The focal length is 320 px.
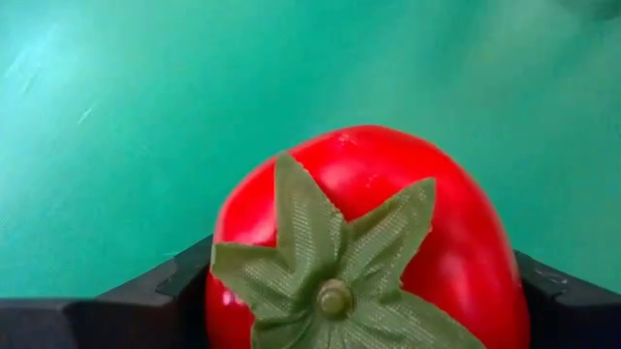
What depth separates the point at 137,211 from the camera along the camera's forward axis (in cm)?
15.8

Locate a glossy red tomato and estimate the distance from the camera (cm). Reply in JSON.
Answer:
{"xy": [369, 223], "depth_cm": 6.1}

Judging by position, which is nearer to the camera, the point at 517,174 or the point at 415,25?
the point at 517,174

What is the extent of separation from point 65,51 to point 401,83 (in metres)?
0.20

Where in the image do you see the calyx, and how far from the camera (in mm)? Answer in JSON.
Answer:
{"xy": [330, 281], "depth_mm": 59}

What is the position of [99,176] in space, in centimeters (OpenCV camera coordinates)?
(-11.2, -0.1, 16.3)

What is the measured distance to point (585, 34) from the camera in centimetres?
18.5

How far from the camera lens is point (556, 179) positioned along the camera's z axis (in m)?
0.16

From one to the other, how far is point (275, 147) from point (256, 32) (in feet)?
0.24

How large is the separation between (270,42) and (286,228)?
0.499 ft

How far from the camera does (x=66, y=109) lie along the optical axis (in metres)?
0.17

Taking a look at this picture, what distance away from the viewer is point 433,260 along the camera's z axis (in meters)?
0.06

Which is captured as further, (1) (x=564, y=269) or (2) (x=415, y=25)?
(2) (x=415, y=25)

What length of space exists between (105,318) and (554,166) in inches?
7.87

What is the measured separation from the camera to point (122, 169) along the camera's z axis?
0.537 feet

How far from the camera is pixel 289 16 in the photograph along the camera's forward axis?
18.7 cm

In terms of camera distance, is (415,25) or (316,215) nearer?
(316,215)

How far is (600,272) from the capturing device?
15.1 cm

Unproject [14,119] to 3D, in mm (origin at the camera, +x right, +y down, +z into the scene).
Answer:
(-163, -32, 170)
